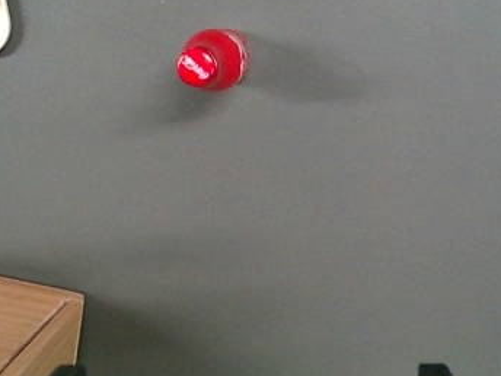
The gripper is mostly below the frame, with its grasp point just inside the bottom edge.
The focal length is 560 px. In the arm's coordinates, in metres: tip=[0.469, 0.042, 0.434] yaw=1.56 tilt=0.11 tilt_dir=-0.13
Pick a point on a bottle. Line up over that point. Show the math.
Bottle: pixel (214, 56)
Where the gripper would land: (279, 131)
Gap right in the picture ~ -0.044 m
Gap up in the picture ~ 0.081 m
Picture right, in the arm's axes = (cos(yaw), sin(yaw)) = (cos(1.56), sin(1.56)) = (0.011, 1.000)
Picture up, in the arm's axes = (-sin(yaw), cos(yaw)) = (-1.000, 0.011)
Move = gap right * picture right + gap up * picture up = -0.044 * (0.011, 1.000) + 0.081 * (-1.000, 0.011) = (-0.081, -0.043) m
New position = tip + move = (0.469, 0.042) + (-0.081, -0.043) = (0.388, -0.001) m
Distance to move = sqrt((-0.081)**2 + (-0.043)**2) = 0.092 m
Lined up already (within 0.02 m)? 0.092 >= 0.02, so no
